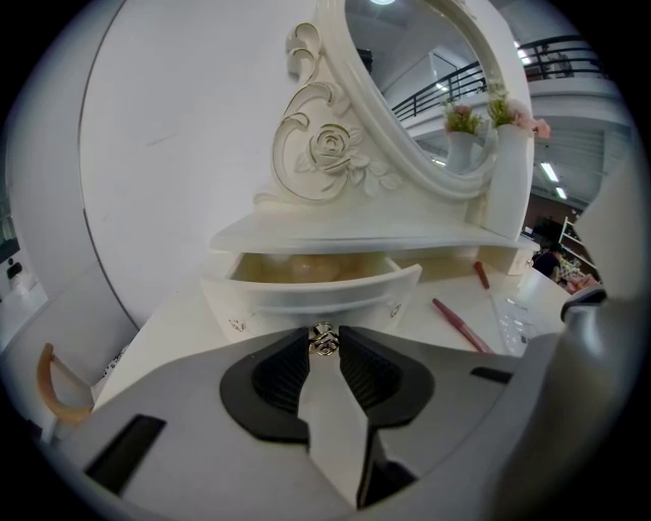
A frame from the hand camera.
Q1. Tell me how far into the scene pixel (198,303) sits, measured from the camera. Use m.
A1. Around 0.162 m

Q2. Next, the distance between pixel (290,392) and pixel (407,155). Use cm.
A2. Around 31.2 cm

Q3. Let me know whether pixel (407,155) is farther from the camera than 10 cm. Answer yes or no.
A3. Yes

